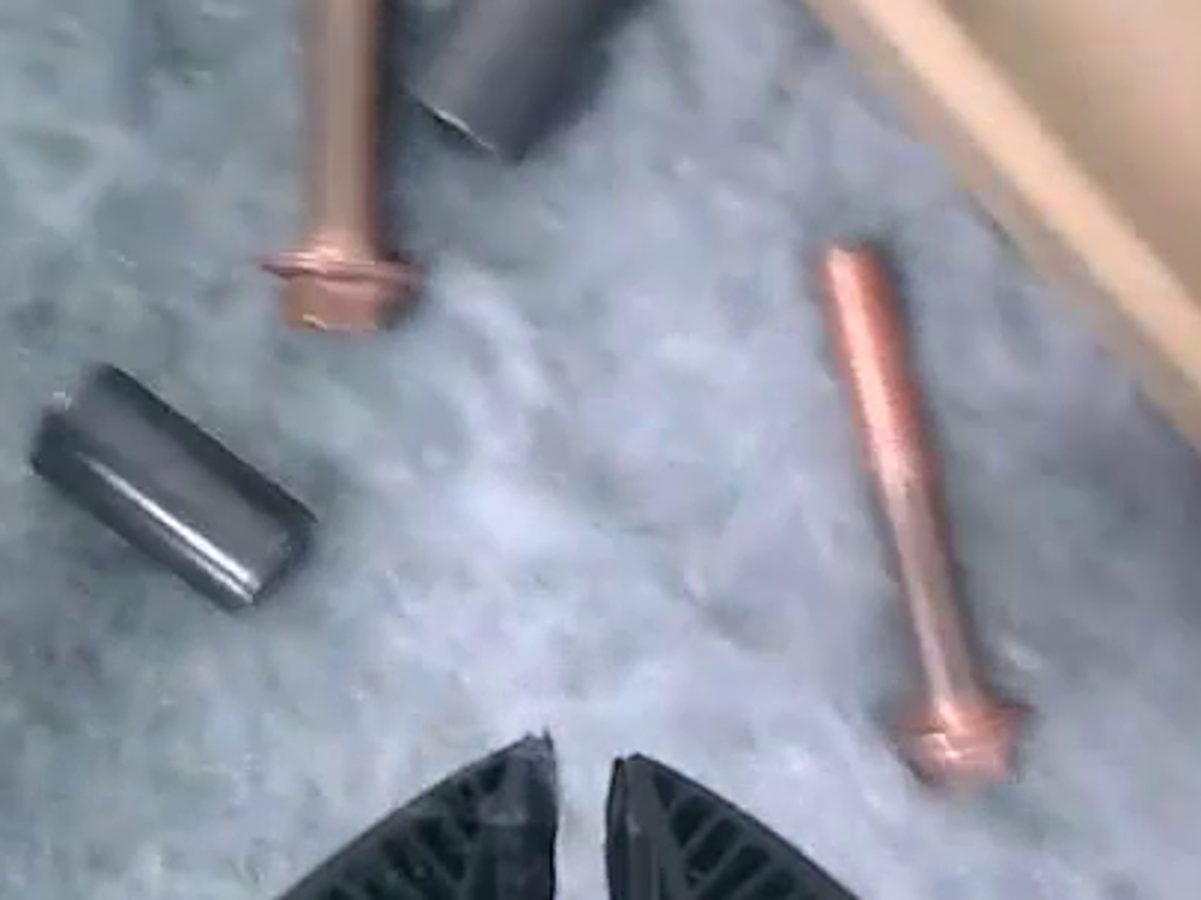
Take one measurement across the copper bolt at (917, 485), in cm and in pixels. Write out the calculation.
Actual span: about 7.8 cm
Opposite edges: (878, 258), (969, 779)
Apparent span = sqrt((969 - 878)^2 + (779 - 258)^2) = 529 px
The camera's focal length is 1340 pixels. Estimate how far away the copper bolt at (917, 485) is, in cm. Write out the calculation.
Distance = focal length * actual span / apparent span = 1340 * 7.8 / 529 = 19.8 cm
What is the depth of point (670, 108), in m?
0.195
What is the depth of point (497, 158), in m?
0.195
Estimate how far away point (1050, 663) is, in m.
0.200
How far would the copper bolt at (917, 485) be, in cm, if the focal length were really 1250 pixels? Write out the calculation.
Distance = focal length * actual span / apparent span = 1250 * 7.8 / 529 = 18.4 cm
